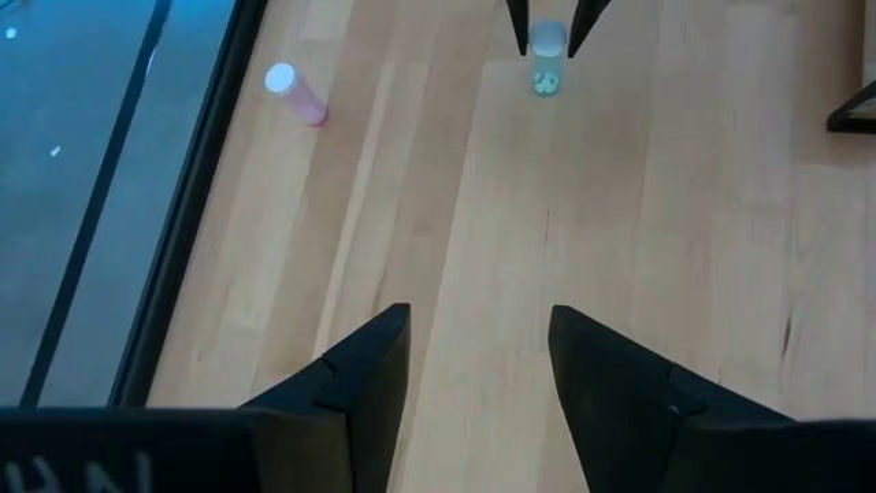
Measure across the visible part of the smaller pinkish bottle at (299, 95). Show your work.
Actual size ≈ 6.3 cm
Endpoints: (270, 68), (325, 118)
Size in the image = sqrt((325 - 270)^2 + (118 - 68)^2) = 74 px
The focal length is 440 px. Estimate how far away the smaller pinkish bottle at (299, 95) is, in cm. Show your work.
Depth = focal length * actual size / size in the image = 440 * 6.3 / 74 = 37.5 cm
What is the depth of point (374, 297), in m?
0.36
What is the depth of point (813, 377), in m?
0.28
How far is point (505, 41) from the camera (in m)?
0.39
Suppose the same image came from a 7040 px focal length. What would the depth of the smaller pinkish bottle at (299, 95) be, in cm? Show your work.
Depth = focal length * actual size / size in the image = 7040 * 6.3 / 74 = 599.4 cm
